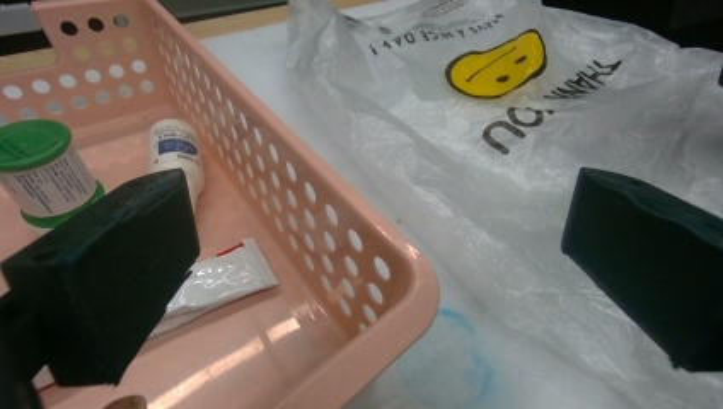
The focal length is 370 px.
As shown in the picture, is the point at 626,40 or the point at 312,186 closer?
the point at 312,186

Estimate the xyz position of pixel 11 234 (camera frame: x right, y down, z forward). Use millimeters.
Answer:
(-197, 16, 207)

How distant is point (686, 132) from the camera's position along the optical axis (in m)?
0.325

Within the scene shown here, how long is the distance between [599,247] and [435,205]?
173 mm

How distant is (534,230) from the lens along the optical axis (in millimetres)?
237

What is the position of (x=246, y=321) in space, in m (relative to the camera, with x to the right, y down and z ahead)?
(-0.056, 0.057, 0.180)

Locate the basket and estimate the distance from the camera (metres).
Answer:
[341, 247], 0.147 metres

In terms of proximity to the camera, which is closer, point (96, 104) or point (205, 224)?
point (205, 224)

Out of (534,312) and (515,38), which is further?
(515,38)

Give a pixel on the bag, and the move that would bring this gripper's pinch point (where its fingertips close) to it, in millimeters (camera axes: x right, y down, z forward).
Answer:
(512,128), offset (120, -59, 198)

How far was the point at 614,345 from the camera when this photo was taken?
0.187 metres

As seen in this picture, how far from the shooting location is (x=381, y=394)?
16.5cm

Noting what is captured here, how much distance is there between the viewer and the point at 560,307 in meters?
0.201

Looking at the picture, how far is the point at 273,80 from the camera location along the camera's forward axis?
344mm

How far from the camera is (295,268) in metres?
0.199

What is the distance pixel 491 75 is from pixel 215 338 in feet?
1.112

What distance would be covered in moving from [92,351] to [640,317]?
3.67 inches

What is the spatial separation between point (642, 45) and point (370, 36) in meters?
0.320

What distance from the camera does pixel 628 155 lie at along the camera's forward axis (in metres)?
0.298
